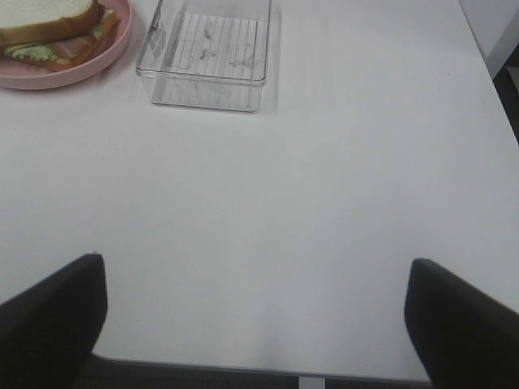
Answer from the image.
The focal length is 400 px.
For the TCP to reach the pink plate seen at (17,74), what translation is needed in the TCP frame?
left: 25.6 cm, up: 2.0 cm, forward: 36.1 cm
For the TCP to reach the sandwich, what translation is needed in the TCP frame?
left: 21.5 cm, up: 5.9 cm, forward: 37.5 cm
